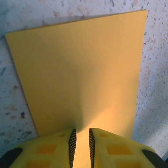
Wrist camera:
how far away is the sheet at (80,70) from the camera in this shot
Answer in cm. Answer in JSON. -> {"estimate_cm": 8}
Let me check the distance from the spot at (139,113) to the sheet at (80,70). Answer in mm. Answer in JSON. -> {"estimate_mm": 109}
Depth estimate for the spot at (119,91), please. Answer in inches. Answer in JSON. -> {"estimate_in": 4}
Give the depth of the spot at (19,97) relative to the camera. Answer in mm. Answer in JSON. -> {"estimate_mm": 61}
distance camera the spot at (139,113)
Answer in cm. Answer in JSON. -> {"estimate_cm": 16}
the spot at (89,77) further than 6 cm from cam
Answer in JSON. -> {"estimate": true}
